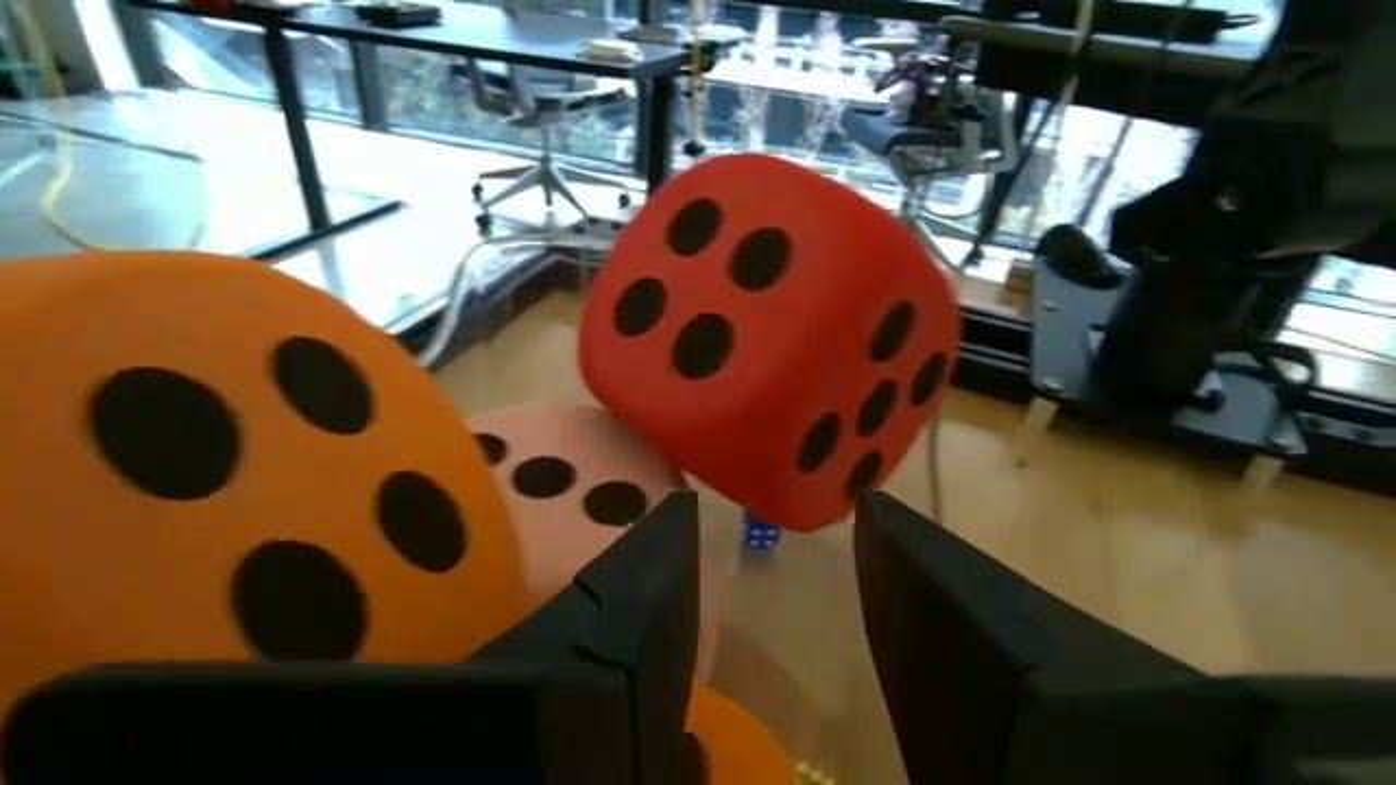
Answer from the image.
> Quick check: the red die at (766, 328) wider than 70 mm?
Yes.
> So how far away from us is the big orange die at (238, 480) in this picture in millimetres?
87
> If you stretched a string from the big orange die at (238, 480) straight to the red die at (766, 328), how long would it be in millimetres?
110
